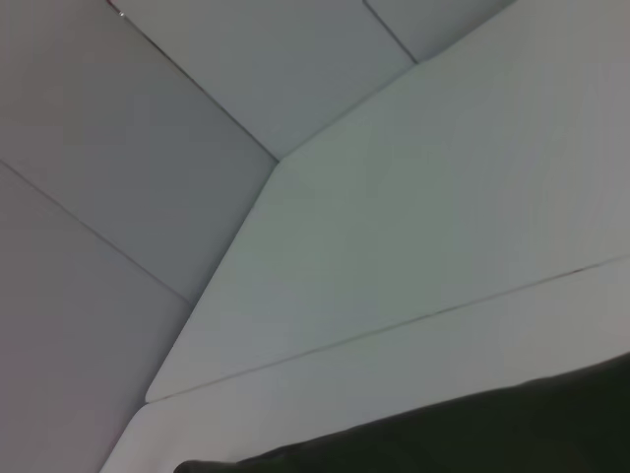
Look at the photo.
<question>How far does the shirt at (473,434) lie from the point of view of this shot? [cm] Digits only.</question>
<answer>37.0</answer>
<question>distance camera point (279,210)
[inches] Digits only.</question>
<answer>41.1</answer>
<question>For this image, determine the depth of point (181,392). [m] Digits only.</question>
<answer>0.816</answer>
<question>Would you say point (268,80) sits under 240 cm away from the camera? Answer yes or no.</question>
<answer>Yes.</answer>
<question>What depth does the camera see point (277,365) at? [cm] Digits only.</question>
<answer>65.8</answer>
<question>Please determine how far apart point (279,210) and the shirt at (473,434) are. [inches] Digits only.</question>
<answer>28.1</answer>
